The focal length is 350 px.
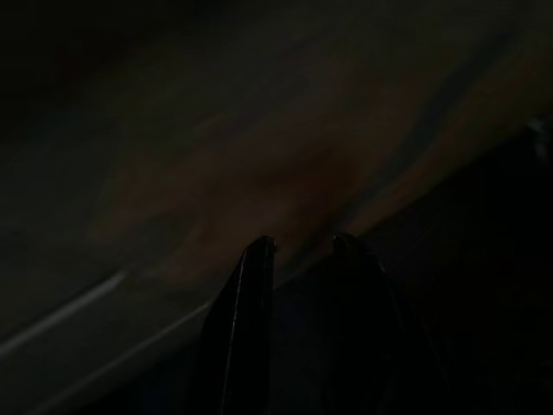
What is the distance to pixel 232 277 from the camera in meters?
0.09

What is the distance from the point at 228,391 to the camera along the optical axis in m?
0.06

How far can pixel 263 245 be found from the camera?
0.319ft
